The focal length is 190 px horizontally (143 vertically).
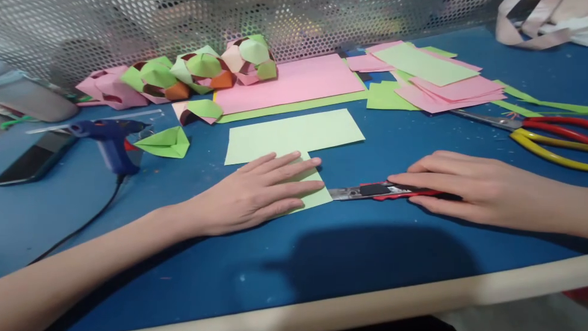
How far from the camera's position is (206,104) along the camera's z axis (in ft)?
1.158

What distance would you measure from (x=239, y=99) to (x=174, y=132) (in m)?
0.149

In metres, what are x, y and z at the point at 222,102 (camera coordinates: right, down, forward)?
(-0.145, -0.172, 0.408)

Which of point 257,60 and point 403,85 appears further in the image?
point 257,60

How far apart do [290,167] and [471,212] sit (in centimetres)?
18.0

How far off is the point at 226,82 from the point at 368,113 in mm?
320

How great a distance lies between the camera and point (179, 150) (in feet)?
1.126

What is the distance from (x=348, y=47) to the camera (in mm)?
464

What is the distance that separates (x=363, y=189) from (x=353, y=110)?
0.193 meters

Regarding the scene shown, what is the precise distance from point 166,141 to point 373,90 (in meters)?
0.383

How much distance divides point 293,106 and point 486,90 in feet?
1.068

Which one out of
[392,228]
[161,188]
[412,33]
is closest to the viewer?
[392,228]

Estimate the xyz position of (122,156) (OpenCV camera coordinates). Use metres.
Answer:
(-0.255, -0.018, 0.320)

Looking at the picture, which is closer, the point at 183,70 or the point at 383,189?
the point at 383,189

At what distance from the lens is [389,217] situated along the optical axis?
0.196 metres

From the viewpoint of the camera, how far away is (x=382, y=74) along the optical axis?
361mm

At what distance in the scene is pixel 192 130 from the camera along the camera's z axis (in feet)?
1.239

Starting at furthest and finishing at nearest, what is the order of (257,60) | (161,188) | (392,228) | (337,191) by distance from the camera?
(257,60) → (161,188) → (337,191) → (392,228)

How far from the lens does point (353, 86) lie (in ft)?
1.159

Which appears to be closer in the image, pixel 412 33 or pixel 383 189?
pixel 383 189

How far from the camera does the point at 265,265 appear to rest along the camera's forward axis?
7.85 inches

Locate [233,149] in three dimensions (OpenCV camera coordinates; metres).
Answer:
(-0.092, -0.034, 0.314)

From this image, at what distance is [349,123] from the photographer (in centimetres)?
29.1
